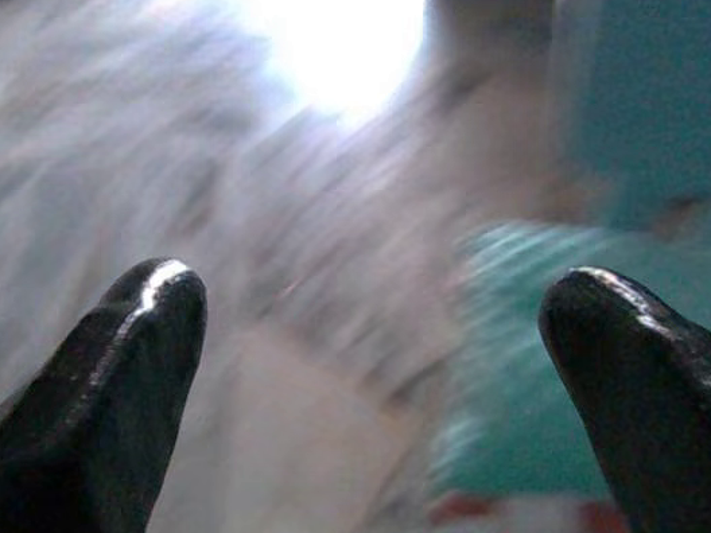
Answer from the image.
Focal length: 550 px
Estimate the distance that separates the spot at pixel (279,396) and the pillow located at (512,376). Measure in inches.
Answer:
Just about 22.1 inches.
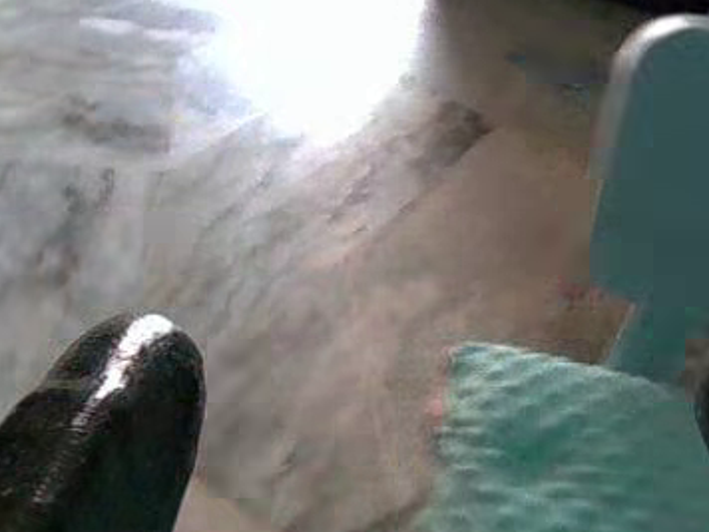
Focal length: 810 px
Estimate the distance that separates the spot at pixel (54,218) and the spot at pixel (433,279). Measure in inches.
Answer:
Just about 22.4 inches.
